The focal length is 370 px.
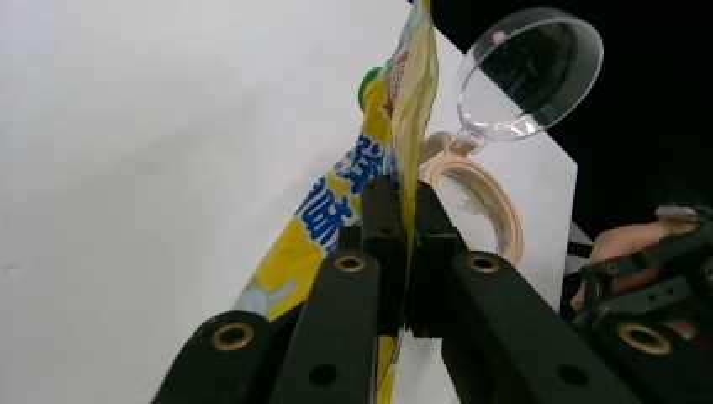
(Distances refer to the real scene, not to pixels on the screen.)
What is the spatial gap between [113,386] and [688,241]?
29.1 cm

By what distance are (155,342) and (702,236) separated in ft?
0.932

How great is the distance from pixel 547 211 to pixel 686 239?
10.13 inches

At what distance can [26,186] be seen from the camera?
7.41 inches

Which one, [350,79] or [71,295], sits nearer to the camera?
[71,295]

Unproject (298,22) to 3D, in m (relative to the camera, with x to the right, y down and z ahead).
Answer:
(-0.058, -0.178, 0.360)

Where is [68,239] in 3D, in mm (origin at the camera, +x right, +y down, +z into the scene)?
(-149, 19, 187)

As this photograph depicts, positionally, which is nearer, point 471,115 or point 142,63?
point 471,115

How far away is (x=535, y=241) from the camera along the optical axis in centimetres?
39.7

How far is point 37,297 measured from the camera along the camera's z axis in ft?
0.561

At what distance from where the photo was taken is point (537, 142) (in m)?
0.501

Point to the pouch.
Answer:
[396, 142]

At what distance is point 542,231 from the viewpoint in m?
0.411

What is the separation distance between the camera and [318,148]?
30.1 centimetres

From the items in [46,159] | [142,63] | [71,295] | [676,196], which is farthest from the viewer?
[676,196]

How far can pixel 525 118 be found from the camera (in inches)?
9.02

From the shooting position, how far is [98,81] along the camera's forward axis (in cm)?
23.3

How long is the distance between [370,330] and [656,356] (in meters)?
0.042
